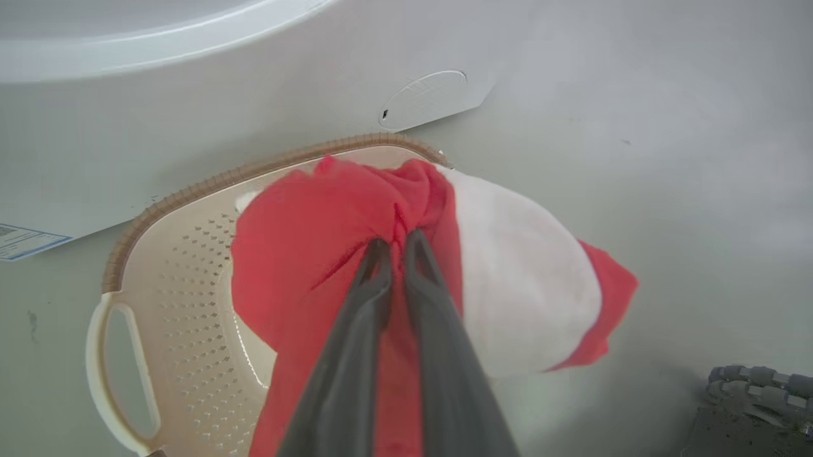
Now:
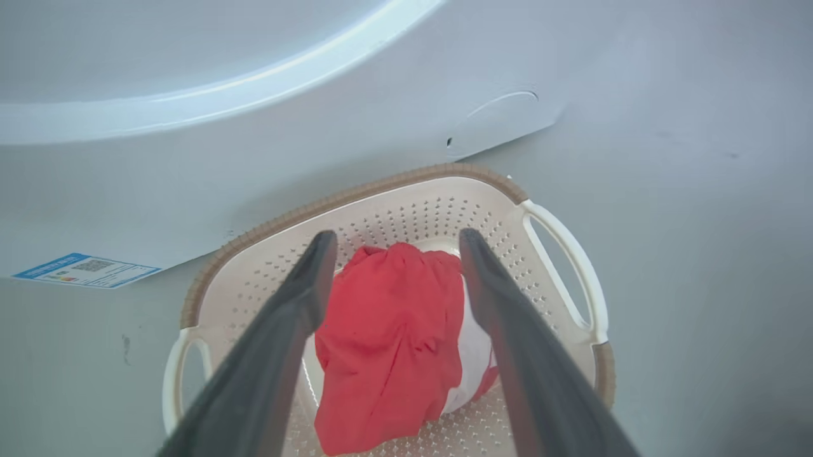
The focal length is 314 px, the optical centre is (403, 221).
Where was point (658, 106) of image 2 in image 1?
[571, 95]
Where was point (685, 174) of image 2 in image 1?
[588, 156]
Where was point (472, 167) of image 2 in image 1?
[403, 137]
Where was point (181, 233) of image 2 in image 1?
[95, 198]
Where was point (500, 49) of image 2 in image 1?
[430, 26]
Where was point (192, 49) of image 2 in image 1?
out of view
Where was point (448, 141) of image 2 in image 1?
[384, 113]
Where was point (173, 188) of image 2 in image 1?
[87, 144]
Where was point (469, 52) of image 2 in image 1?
[401, 26]
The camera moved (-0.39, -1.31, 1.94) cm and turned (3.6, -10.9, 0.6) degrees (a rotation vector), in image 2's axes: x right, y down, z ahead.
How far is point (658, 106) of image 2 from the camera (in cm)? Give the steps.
Same point in image 1: (571, 95)
Lens distortion: too large to triangulate
Estimated depth ≈ 44.1 cm
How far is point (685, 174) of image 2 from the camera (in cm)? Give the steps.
Same point in image 1: (588, 156)
Lens distortion: too large to triangulate
Estimated depth ≈ 40.6 cm
